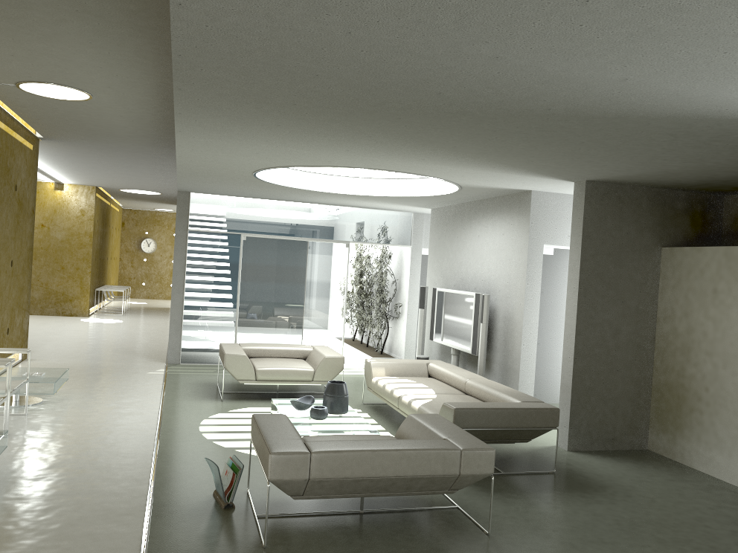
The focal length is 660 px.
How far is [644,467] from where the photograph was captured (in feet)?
20.2

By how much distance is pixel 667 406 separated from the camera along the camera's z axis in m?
6.57

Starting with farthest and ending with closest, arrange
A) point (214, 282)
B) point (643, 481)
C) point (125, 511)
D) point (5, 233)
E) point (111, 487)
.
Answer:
1. point (214, 282)
2. point (5, 233)
3. point (643, 481)
4. point (111, 487)
5. point (125, 511)

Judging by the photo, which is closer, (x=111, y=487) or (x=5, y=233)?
(x=111, y=487)

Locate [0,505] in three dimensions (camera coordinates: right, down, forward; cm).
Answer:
(-240, 149, 430)

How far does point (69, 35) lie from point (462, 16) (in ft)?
12.0

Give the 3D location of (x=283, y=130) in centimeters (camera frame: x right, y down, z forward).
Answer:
(-65, -111, 503)

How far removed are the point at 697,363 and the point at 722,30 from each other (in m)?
4.46

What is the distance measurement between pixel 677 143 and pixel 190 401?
5788mm

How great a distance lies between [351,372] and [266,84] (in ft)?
24.2

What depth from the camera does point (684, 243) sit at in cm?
686

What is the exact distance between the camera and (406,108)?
4.10m

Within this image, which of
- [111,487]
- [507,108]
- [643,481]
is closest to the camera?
[507,108]

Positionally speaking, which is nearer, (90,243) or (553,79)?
(553,79)

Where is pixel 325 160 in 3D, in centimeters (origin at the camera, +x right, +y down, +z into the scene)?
(-42, -112, 633)

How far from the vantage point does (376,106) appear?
410 centimetres

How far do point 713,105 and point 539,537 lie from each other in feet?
9.35

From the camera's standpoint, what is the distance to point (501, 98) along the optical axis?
12.2ft

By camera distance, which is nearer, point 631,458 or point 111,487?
point 111,487

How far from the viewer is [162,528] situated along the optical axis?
161 inches

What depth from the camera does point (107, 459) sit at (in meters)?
5.38

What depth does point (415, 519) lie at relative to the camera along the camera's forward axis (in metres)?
4.51

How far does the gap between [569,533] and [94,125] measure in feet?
24.2
